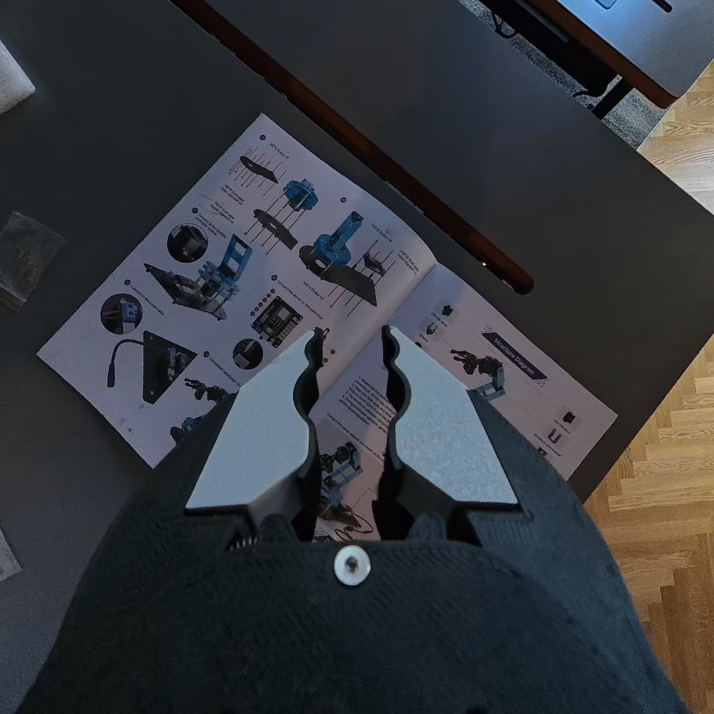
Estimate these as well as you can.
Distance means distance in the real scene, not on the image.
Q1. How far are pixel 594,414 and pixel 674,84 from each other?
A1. 1004 millimeters

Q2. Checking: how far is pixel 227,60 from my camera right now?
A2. 270 millimeters

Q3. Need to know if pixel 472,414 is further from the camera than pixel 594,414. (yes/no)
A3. No

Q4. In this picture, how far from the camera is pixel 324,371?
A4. 251 millimeters

